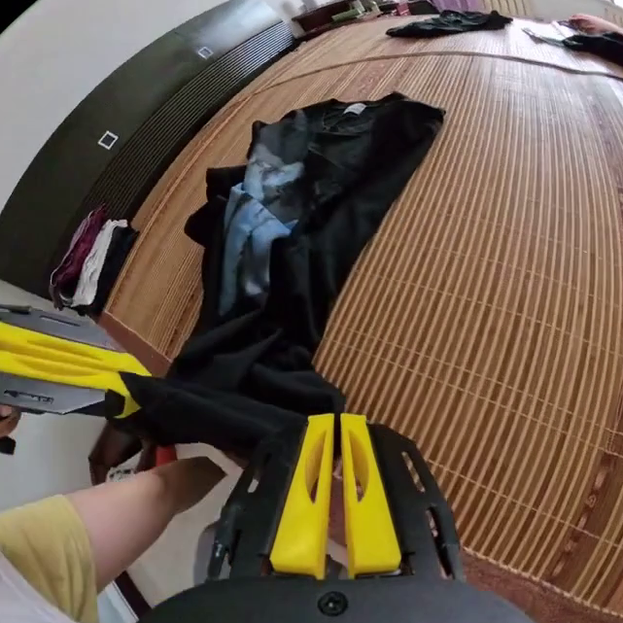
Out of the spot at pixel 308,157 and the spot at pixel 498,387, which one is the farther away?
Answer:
It's the spot at pixel 308,157.
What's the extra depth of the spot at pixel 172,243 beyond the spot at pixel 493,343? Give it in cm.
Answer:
Something like 40.9cm.
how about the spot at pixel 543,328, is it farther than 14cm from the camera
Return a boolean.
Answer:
True
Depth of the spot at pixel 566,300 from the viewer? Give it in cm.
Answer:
Depth: 20.0cm.
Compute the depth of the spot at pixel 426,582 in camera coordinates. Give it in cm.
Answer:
The depth is 3.2cm.
